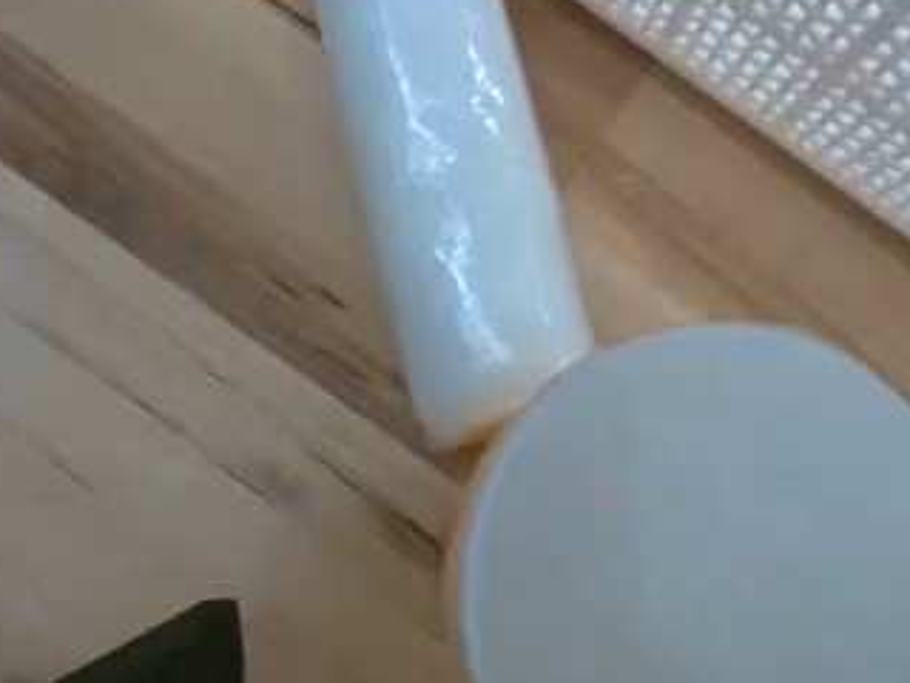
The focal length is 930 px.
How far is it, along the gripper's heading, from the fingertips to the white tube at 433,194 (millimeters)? 31
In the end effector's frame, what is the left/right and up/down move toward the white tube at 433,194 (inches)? 0.6 to the left / 1.9 up
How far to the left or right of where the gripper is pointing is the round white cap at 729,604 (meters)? 0.010 to the right
